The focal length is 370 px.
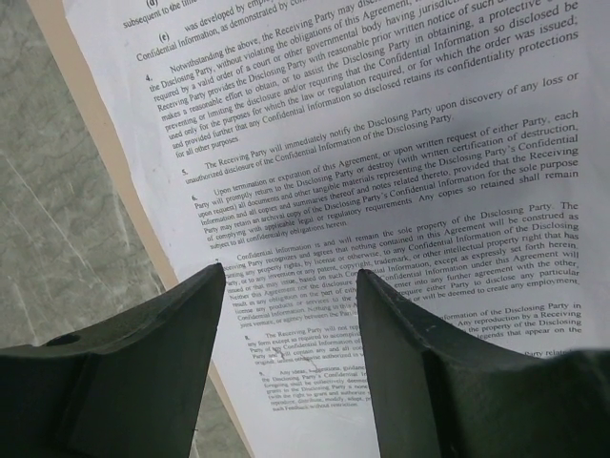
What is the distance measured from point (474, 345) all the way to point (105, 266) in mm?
203

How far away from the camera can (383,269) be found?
0.174m

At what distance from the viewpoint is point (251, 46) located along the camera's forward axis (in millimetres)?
150

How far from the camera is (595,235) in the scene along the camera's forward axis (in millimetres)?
148

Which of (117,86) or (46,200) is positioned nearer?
(117,86)

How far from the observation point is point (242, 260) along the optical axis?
189mm

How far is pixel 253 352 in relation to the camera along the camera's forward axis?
21.1cm

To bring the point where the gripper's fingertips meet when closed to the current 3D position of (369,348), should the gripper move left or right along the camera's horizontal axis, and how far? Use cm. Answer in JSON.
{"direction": "right", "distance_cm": 2.8}

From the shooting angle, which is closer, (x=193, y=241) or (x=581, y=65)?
(x=581, y=65)

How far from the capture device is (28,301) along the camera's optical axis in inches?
9.41

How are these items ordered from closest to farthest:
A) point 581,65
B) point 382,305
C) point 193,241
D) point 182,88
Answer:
point 382,305
point 581,65
point 182,88
point 193,241

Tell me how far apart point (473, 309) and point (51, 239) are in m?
0.231

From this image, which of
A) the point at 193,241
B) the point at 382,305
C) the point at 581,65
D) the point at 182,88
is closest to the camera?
the point at 382,305

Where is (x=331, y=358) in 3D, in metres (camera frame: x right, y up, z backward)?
(0.015, -0.068, -0.201)

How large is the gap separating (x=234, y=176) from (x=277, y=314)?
75 millimetres

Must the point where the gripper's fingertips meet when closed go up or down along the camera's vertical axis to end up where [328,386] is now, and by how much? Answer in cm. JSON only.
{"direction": "down", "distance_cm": 6.9}

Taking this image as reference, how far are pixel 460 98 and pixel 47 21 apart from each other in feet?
0.597

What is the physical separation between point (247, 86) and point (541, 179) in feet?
0.408

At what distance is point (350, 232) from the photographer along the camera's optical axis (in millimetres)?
171

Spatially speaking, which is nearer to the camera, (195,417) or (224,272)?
(195,417)

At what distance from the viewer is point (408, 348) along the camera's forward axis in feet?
0.255

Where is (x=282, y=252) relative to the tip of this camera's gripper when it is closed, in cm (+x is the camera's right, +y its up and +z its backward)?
(-0.4, 0.7, -3.3)

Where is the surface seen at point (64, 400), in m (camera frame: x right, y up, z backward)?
(-0.035, -0.025, -0.054)

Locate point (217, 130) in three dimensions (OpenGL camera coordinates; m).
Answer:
(-0.038, 0.045, -0.167)

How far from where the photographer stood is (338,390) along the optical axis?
8.19 inches

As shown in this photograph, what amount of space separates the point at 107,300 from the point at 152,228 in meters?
0.064

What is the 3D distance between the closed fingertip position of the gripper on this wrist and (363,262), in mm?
43
